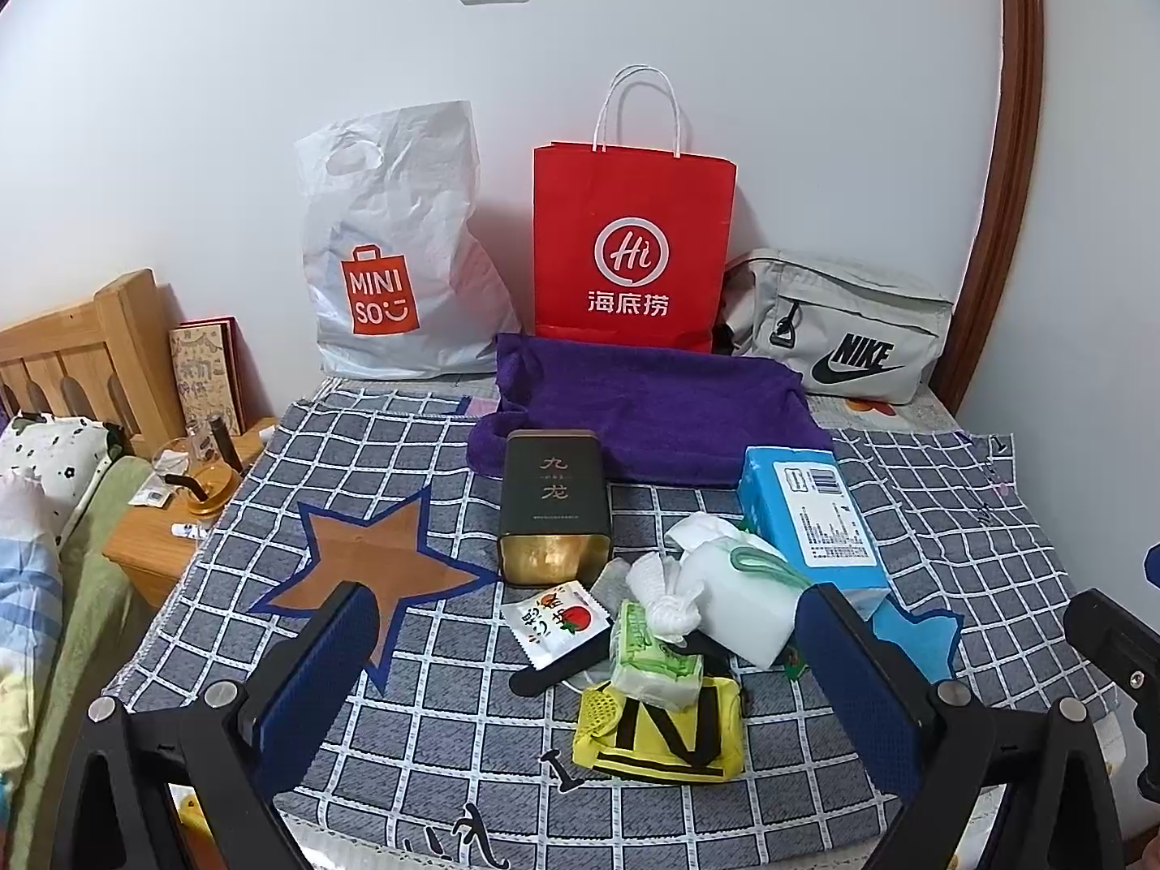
From the camera's view, is it untrue that the brown star at [368, 562] is not to the left of the yellow pouch at [660, 731]? Answer: yes
If the photo were rotated 360 degrees, which side would the grey checked cloth at [963, 498] end up on, left or right? Answer: right
